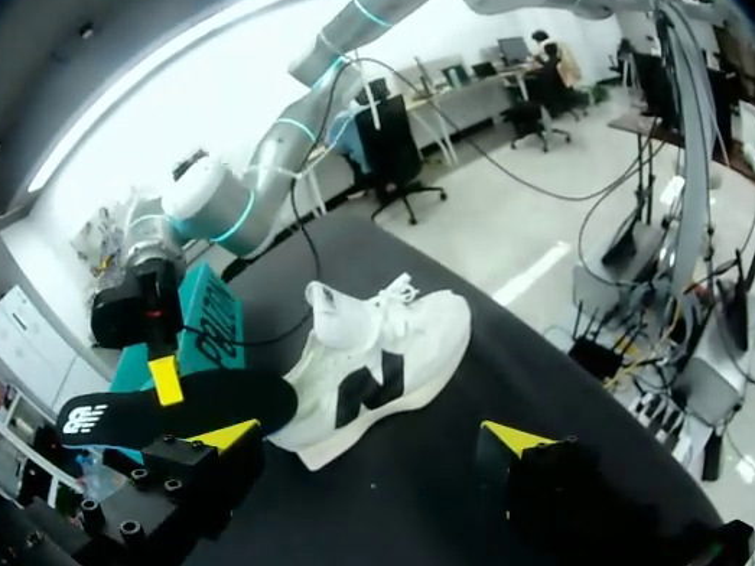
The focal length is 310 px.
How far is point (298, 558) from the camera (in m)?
0.251
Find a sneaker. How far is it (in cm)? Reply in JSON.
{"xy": [378, 358], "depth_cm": 32.1}
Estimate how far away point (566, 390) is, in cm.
26.8
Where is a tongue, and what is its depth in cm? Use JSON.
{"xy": [347, 324], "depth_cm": 29.7}
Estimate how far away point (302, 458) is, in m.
0.330
